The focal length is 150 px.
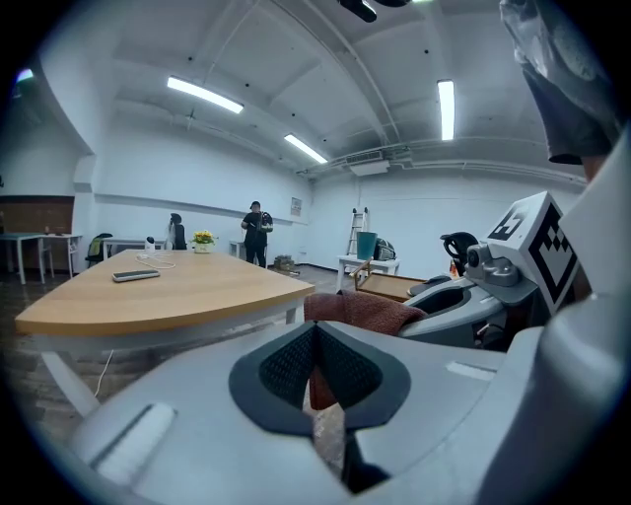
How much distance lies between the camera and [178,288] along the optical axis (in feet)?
1.061

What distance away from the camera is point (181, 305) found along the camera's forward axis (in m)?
0.248

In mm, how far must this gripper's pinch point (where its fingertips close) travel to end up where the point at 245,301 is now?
294

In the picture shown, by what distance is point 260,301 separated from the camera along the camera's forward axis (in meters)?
0.358

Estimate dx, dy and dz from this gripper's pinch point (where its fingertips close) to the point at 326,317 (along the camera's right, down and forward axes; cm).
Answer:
(0.4, 1.3, 2.9)

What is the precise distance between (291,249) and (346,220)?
6.426 ft

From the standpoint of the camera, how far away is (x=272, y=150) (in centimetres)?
321.5

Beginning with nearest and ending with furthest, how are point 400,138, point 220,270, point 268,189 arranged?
point 220,270 < point 400,138 < point 268,189

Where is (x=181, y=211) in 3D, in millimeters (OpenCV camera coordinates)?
(-2659, -774, 2363)

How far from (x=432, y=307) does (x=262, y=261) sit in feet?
10.860

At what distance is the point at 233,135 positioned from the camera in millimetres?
2428

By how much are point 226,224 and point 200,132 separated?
2147mm

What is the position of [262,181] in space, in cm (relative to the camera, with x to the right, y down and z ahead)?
(-135.5, -179.6, 361.0)

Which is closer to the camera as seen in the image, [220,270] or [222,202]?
[220,270]

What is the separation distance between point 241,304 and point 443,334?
36.1 cm

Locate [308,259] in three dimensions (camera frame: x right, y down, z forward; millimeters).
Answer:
(-214, 347, 5179)

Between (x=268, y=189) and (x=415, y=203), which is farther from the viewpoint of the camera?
(x=268, y=189)

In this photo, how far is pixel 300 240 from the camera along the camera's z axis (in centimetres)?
502.2

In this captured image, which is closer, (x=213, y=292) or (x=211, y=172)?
(x=213, y=292)

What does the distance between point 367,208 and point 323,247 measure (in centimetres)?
178.2

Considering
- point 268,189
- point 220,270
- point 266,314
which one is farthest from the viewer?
point 268,189

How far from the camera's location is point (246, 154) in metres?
3.121

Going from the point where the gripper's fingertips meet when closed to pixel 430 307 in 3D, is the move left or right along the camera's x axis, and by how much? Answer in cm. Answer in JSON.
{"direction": "right", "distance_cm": 12.3}

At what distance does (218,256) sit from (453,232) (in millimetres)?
4062

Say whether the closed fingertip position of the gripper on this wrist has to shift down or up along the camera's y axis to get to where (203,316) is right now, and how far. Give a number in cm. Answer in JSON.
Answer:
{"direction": "down", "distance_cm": 8.3}

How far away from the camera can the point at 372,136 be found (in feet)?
9.224

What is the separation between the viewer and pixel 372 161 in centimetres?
303.2
